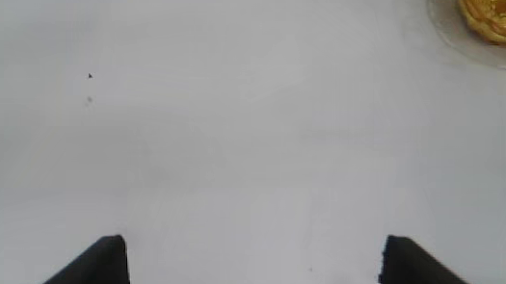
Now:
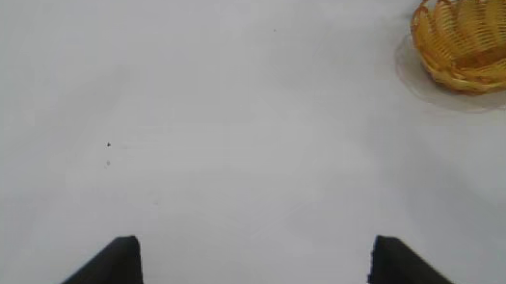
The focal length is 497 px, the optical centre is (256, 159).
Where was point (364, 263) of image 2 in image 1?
[364, 238]
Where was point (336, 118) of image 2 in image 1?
[352, 64]
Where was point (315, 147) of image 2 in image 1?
[325, 99]
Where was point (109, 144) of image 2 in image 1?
[90, 76]
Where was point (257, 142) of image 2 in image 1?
[260, 87]
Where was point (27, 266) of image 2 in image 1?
[1, 217]
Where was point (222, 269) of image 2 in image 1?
[213, 234]
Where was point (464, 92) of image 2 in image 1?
[497, 43]
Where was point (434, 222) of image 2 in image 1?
[442, 197]
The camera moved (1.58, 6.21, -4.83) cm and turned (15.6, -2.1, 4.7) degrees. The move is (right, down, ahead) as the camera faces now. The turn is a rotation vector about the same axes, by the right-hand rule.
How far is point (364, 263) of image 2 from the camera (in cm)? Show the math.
Match in image 1: (364, 238)
Lens distortion: small
With the camera's turn undone = (364, 238) rotated by (-15.6, 2.1, -4.7) degrees = (406, 377)
Disparity in y = 377 - 263 = 114 px
Pixels from centre = 377 - 159 = 218 px
Depth = (focal length * move down - pixels from centre * move ahead) / disparity = (497 * 6.21 - 218 * (-4.83)) / 114 = (3086.37 - (-1052.94)) / 114 = 4139.31 / 114 = 36.3 cm
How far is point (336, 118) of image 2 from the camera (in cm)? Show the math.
Match in image 1: (352, 64)
Lens distortion: small
With the camera's turn undone = (352, 64) rotated by (-15.6, 2.1, -4.7) degrees = (367, 192)
Disparity in y = 192 - 118 = 74 px
Pixels from centre = 192 - 159 = 33 px
Depth = (focal length * move down - pixels from centre * move ahead) / disparity = (497 * 6.21 - 33 * (-4.83)) / 74 = (3086.37 - (-159.39)) / 74 = 3245.76 / 74 = 43.9 cm
